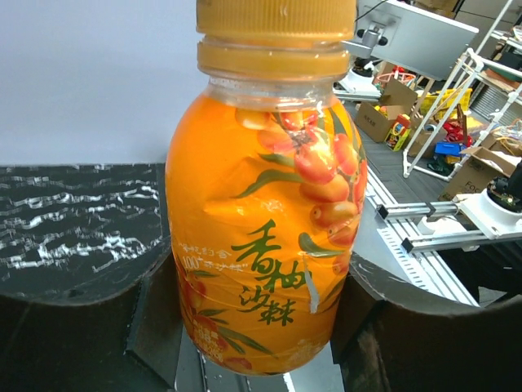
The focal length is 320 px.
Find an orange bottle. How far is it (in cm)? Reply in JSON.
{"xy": [267, 169], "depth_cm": 7.7}
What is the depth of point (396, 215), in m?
0.830
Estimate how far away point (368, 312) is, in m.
0.082
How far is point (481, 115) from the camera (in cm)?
313.8
